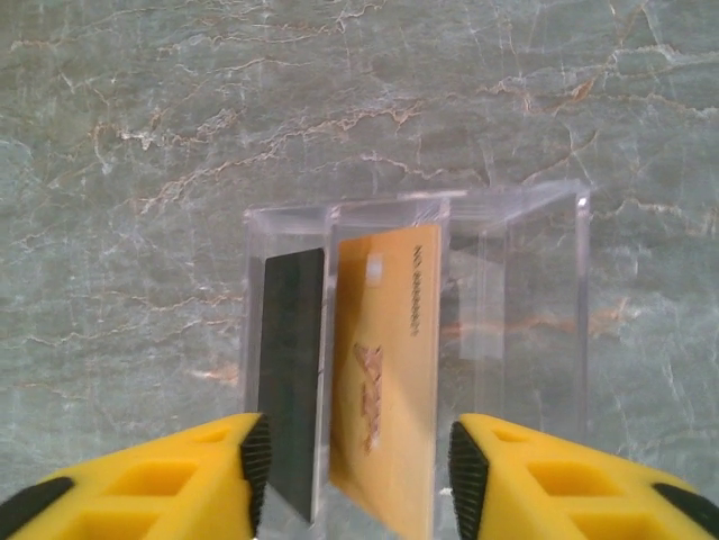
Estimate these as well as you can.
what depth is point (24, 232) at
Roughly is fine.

23 cm

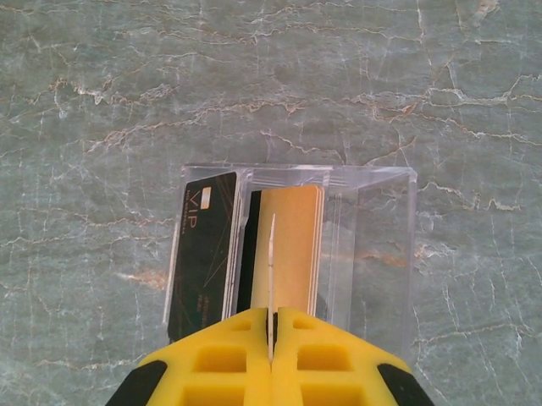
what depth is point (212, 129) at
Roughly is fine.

20 cm

